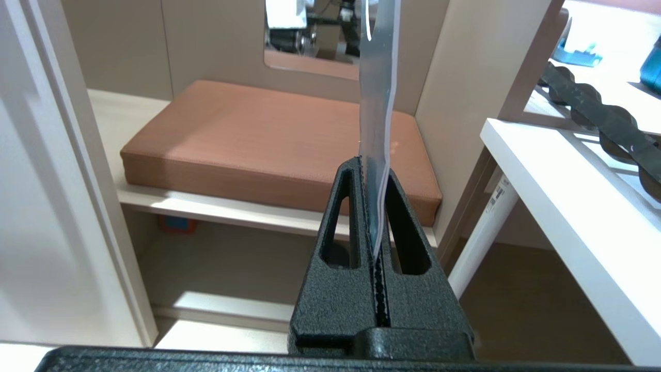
From the viewpoint of this photo, the spot at <468, 45> is six hundred ninety-four millimetres away.
From the viewpoint of this photo, the white table at pixel <568, 207> is three hundred fifty-six millimetres away.
From the viewpoint of this photo, the spot at <615, 204> is three hundred seventy-six millimetres away.
From the viewpoint of this photo, the spot at <499, 275> is one thousand two hundred thirty-three millimetres away.
